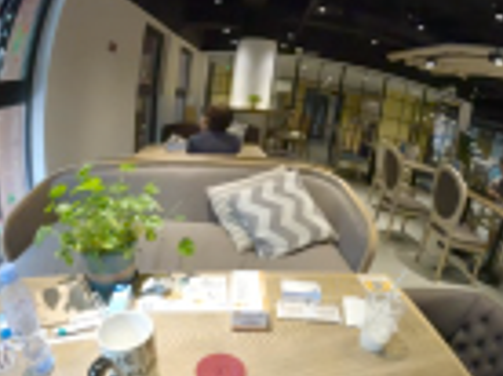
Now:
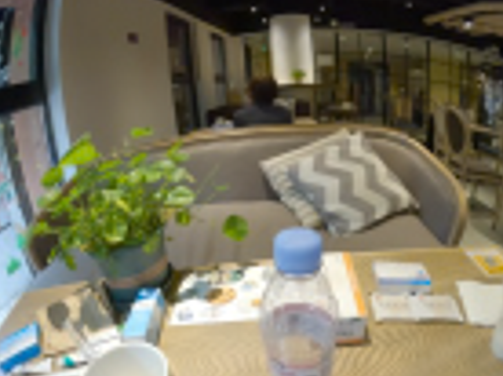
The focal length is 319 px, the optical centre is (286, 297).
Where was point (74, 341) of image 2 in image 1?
[65, 317]
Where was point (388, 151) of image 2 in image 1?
[317, 188]
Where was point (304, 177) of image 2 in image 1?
[242, 206]
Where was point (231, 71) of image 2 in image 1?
[192, 86]
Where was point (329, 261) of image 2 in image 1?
[249, 275]
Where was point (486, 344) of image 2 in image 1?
[356, 338]
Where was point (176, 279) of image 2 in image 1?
[140, 280]
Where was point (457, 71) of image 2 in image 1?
[410, 108]
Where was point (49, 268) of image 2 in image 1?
[17, 261]
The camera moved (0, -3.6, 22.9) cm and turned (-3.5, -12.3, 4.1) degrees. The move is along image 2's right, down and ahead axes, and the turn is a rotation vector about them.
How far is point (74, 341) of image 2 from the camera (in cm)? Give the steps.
In image 1: (65, 317)
Lens distortion: too large to triangulate
Depth ≈ 44.2 cm
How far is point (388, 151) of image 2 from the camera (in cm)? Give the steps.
In image 1: (317, 188)
Lens distortion: too large to triangulate
Depth ≈ 127.3 cm
